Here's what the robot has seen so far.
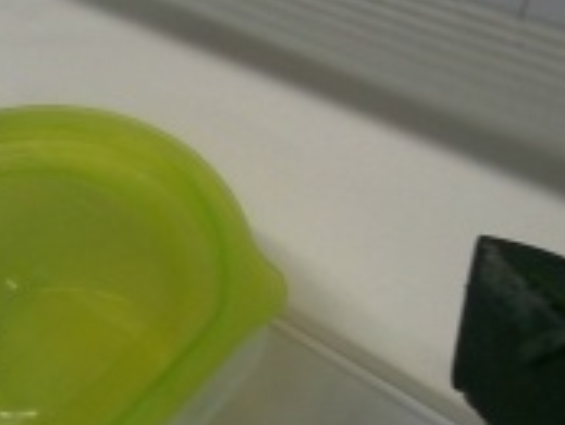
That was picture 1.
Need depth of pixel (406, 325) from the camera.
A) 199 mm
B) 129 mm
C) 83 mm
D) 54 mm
A) 199 mm
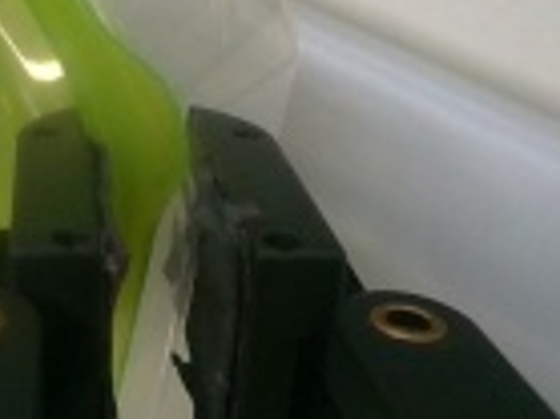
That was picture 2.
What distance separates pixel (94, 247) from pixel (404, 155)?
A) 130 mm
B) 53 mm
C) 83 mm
A) 130 mm
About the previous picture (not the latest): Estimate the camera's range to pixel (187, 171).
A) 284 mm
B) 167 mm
B) 167 mm
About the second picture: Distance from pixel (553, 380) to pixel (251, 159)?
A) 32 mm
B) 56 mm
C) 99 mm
C) 99 mm
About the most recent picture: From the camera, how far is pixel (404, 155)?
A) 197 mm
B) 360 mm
A) 197 mm
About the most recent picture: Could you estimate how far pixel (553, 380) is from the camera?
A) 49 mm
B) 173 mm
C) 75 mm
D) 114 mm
B) 173 mm
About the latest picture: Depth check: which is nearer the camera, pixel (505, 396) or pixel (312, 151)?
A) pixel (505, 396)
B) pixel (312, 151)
A) pixel (505, 396)
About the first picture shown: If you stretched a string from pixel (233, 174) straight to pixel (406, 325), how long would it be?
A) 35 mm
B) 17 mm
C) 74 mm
C) 74 mm
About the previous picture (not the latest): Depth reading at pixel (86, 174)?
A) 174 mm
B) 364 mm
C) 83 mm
A) 174 mm
